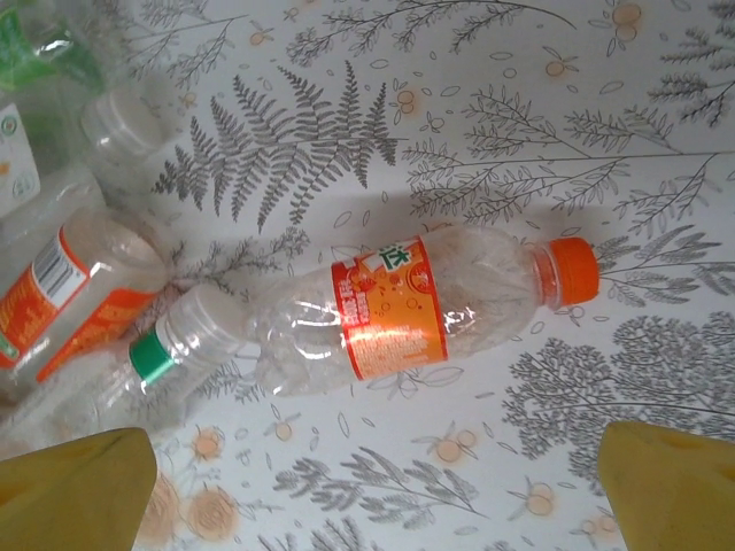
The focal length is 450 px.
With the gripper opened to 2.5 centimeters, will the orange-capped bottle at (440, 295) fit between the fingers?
no
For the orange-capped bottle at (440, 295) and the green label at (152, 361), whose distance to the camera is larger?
the green label
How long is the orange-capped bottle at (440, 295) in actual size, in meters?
0.149 meters
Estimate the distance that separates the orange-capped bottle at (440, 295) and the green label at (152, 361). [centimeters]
14.2 centimeters
